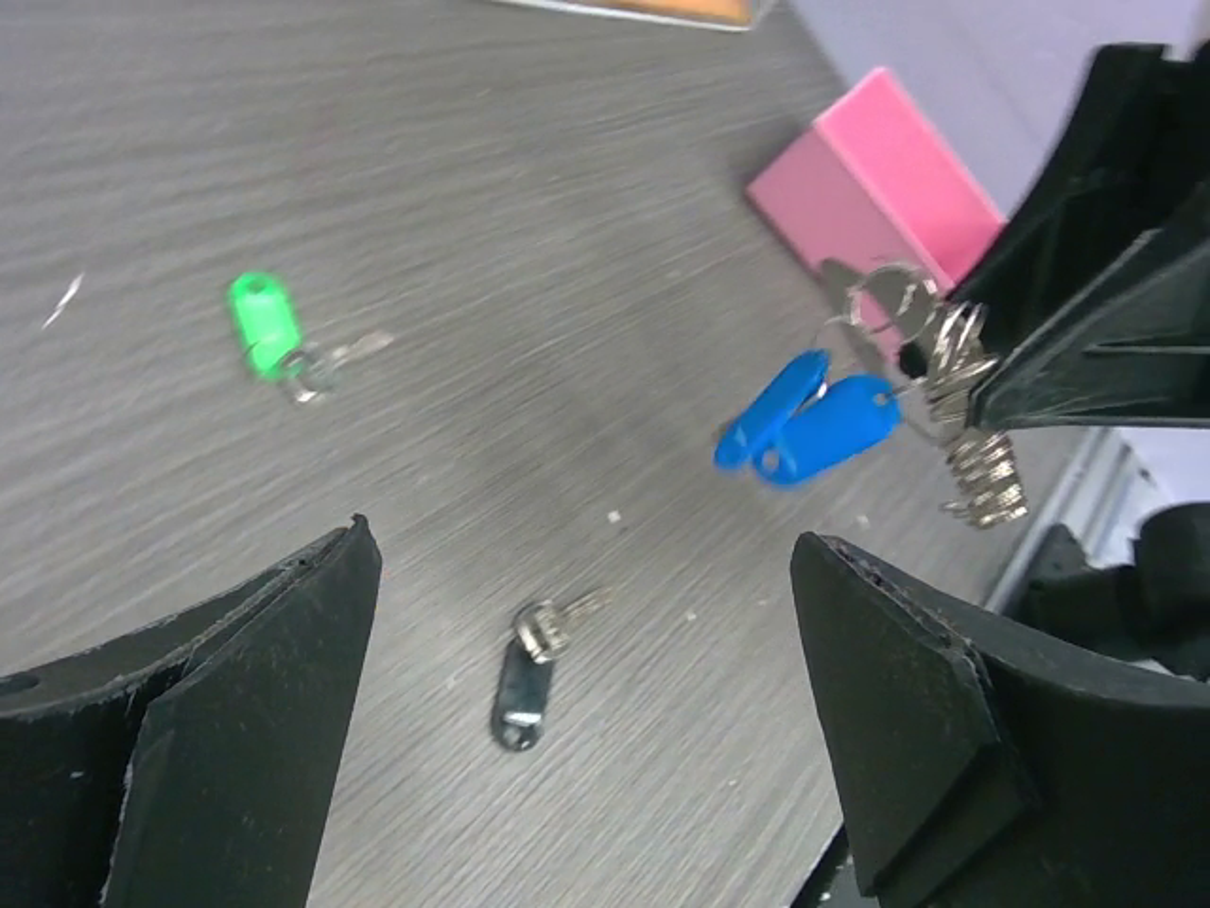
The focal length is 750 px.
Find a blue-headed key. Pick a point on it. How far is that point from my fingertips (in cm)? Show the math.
Where the fingertips would meet: pixel (590, 549), depth: about 14.9 cm
Blue-headed key: pixel (796, 430), depth: about 22.8 cm
Forward = object depth - fingertip depth = 22.8 - 14.9 = 7.9 cm
Right of the fingertips: about 6.2 cm
Down from the fingertips: about -2.7 cm
Total distance = sqrt(forward^2 + right^2 + down^2) = sqrt(7.9^2 + 6.2^2 + (-2.7)^2) = 10.4 cm
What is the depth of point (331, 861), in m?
0.246
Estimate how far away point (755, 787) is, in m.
0.345
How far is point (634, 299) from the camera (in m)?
0.428
